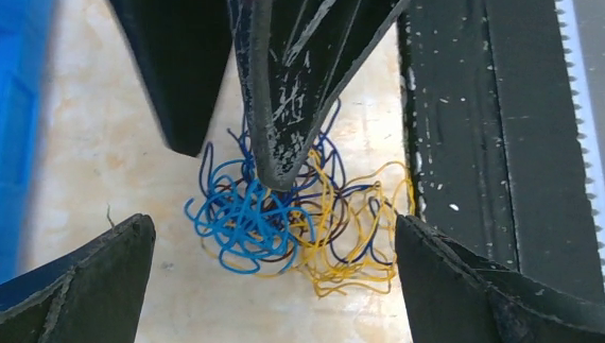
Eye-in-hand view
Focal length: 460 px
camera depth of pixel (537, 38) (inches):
13.9
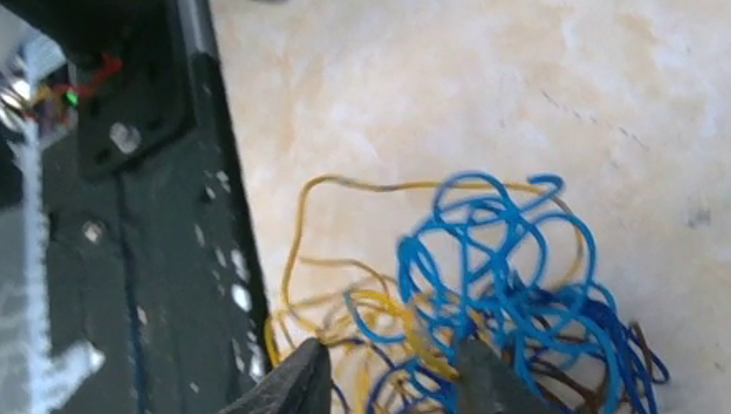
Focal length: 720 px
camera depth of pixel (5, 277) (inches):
15.3
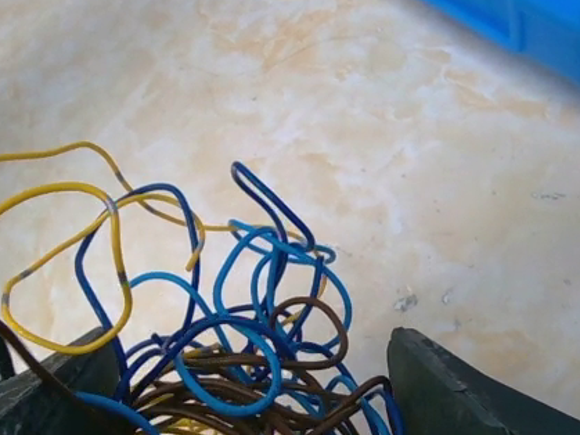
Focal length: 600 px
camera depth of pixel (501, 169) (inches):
9.2
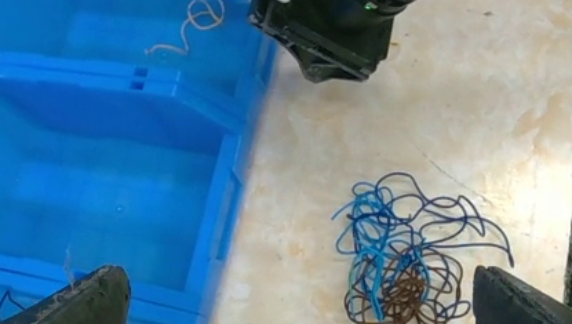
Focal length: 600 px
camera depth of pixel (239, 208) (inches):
20.0
